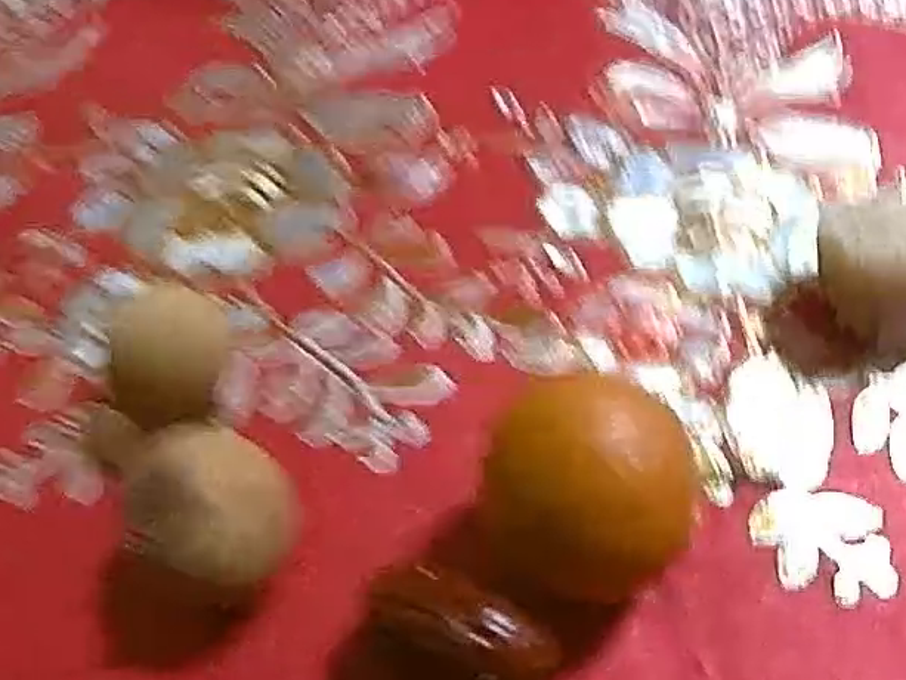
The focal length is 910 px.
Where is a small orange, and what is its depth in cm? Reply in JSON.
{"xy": [588, 500], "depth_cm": 12.1}
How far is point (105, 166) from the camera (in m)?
0.20
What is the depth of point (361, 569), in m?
0.14
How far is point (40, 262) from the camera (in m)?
0.18
